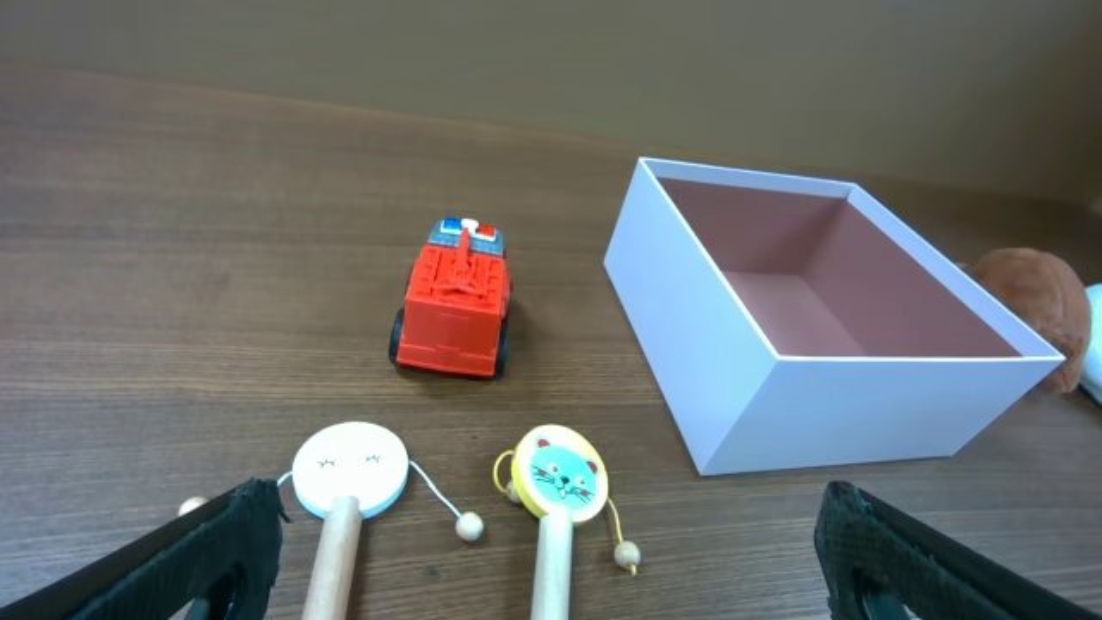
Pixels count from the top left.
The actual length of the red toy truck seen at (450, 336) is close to 8cm.
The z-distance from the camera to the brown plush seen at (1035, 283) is 40cm.
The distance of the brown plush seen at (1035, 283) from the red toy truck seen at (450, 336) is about 42cm.
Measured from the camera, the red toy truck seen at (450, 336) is 28cm away.
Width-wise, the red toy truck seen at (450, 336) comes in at 5cm.
